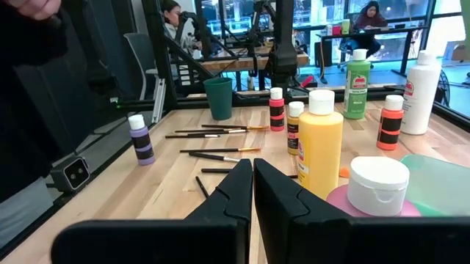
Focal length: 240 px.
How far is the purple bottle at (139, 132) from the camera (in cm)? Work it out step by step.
Physical span ≈ 10.2 cm
Endpoints: (135, 115), (147, 164)
Span in the image = √((147 − 135)² + (164 − 115)²) = 50 px
Distance = focal length × physical span / span in the image = 240 × 10.2 / 50 = 49.0 cm
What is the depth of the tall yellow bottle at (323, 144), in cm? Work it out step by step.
Physical span ≈ 4.5 cm
Endpoints: (299, 142), (340, 146)
Span in the image = √((340 − 299)² + (146 − 142)²) = 41 px
Distance = focal length × physical span / span in the image = 240 × 4.5 / 41 = 26.3 cm
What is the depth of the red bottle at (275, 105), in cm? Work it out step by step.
Physical span ≈ 10.1 cm
Endpoints: (275, 88), (277, 130)
Span in the image = √((277 − 275)² + (130 − 88)²) = 42 px
Distance = focal length × physical span / span in the image = 240 × 10.1 / 42 = 57.7 cm
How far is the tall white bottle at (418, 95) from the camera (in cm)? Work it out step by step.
Physical span ≈ 16.0 cm
Endpoints: (410, 133), (429, 52)
Span in the image = √((429 − 410)² + (133 − 52)²) = 83 px
Distance = focal length × physical span / span in the image = 240 × 16.0 / 83 = 46.3 cm
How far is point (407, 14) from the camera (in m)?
3.563
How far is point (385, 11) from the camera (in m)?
3.587
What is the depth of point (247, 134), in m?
0.572
